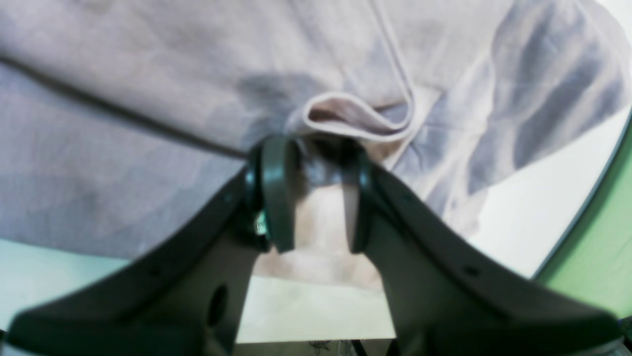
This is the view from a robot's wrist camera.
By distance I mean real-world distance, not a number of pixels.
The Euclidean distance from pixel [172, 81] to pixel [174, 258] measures 6.5 centimetres.
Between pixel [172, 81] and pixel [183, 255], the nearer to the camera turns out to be pixel [183, 255].
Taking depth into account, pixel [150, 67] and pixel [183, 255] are 7.2 centimetres apart.
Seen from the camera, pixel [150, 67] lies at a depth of 9.6 centimetres.
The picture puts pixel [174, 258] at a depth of 6.1 centimetres.
